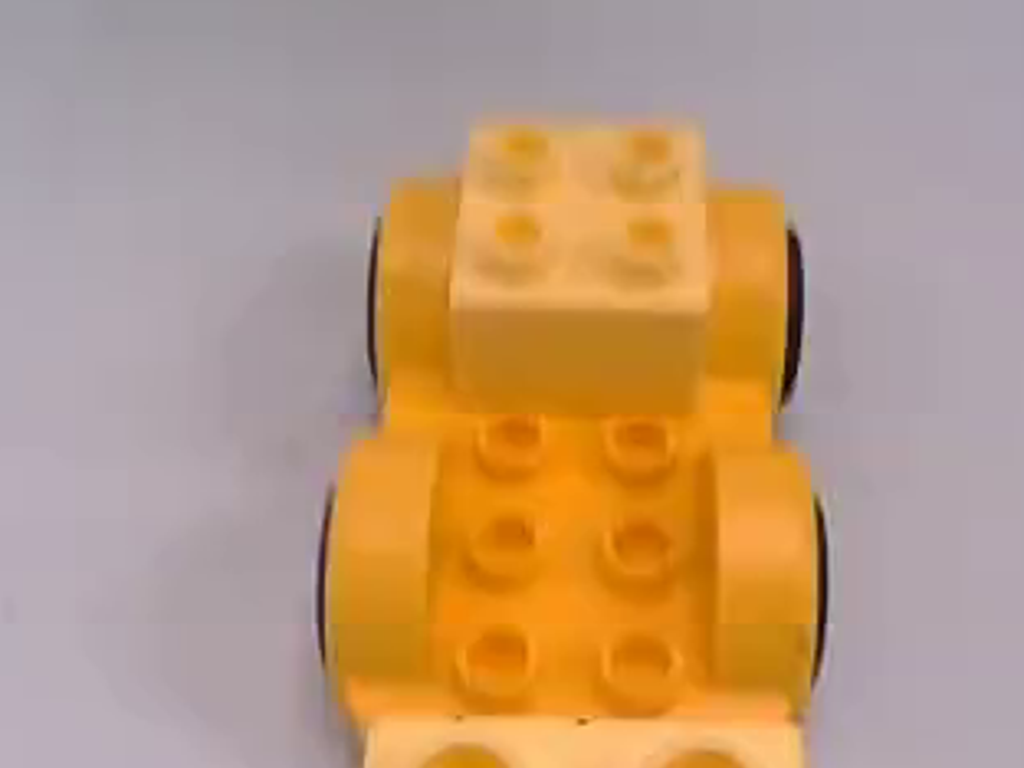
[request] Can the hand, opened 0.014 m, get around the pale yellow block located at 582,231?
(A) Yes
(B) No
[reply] (B)
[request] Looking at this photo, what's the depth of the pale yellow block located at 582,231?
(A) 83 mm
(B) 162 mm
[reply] (B)
